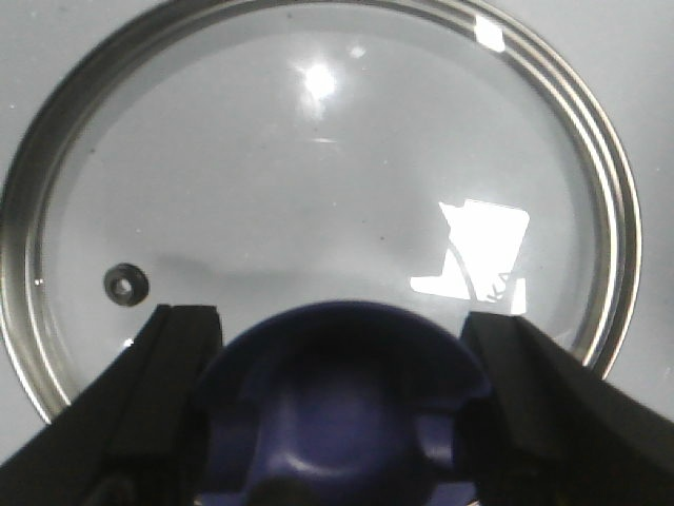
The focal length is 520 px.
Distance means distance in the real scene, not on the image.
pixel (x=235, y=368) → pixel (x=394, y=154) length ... 2.9 in
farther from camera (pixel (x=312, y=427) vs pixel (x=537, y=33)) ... pixel (x=537, y=33)
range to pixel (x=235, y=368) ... 3.5 in
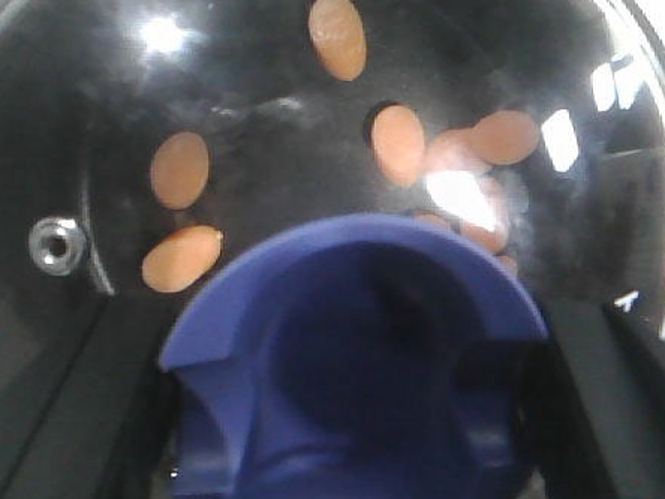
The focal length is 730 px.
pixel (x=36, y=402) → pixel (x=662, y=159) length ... 5.4 in
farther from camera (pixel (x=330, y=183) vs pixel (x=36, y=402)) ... pixel (x=330, y=183)
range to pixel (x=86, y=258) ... 9.1 in
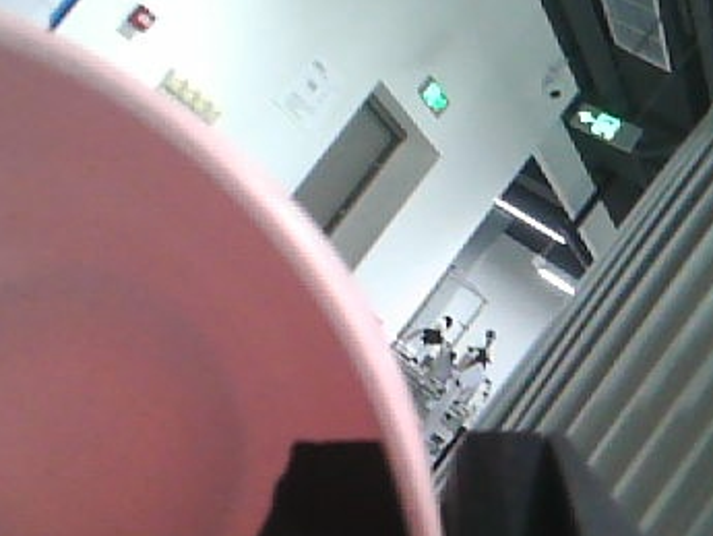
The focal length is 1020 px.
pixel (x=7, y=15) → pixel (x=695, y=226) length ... 160.7 in
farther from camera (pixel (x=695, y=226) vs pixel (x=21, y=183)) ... pixel (x=695, y=226)
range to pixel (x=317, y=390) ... 5.6 in
